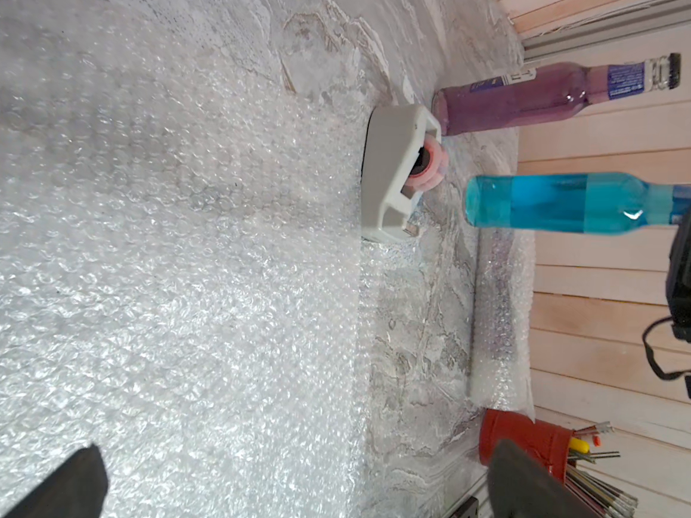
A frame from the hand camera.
A curtain is lowered over the photo from its top edge. Which of the blue bottle at (600, 202) or the purple wine bottle at (549, 93) gets covered first?
Answer: The purple wine bottle.
A curtain is lowered over the photo from its top edge. Which of the purple wine bottle at (549, 93) or the blue bottle at (600, 202) gets covered first?
Answer: The purple wine bottle.
